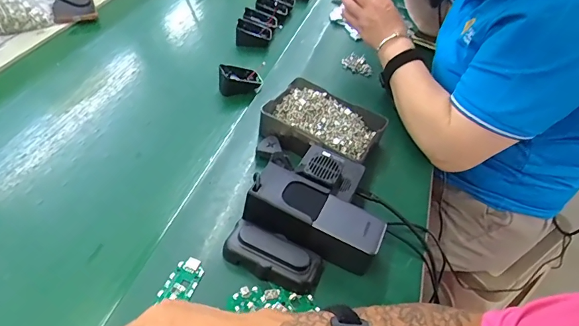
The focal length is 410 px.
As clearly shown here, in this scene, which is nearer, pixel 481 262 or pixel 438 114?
pixel 438 114

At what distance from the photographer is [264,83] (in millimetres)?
723

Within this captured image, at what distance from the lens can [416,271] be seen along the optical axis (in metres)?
0.496

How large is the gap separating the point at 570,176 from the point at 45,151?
0.778 metres

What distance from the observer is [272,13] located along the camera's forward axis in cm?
86.3

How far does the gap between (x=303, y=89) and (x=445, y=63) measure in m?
0.232

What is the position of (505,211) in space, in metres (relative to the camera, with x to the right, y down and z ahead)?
(0.356, 0.079, 0.683)

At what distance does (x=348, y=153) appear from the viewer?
0.578 metres

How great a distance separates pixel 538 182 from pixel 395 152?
0.759ft

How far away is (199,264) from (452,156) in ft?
1.264

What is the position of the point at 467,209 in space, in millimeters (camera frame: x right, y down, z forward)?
(300, 78, 698)

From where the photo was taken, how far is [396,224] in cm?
52.4

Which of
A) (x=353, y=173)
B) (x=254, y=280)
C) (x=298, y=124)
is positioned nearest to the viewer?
(x=254, y=280)

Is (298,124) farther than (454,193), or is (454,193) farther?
(454,193)

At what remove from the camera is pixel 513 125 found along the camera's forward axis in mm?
543

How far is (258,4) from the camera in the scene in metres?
0.866

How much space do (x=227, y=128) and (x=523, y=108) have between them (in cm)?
40.1

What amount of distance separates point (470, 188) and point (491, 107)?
0.200m

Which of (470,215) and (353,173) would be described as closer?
(353,173)

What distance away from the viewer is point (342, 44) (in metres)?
0.873

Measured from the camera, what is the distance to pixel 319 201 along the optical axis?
473 mm

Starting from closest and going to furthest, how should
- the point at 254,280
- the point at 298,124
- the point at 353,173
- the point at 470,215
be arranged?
the point at 254,280, the point at 353,173, the point at 298,124, the point at 470,215

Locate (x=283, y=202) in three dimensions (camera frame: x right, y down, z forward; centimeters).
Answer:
(-0.6, 4.4, 45.6)
